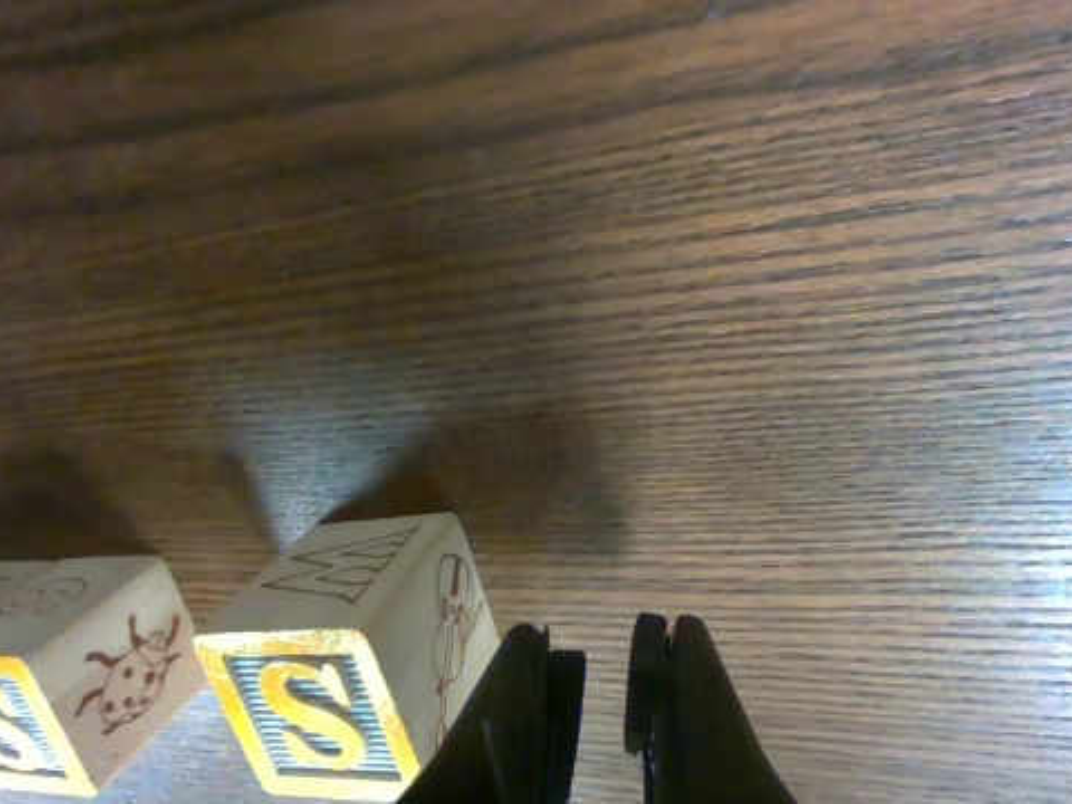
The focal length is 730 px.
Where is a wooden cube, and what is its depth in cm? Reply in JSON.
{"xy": [349, 646], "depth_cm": 9.1}
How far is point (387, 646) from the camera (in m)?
0.09
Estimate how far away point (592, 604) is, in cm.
11.9
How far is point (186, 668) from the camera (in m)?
0.14
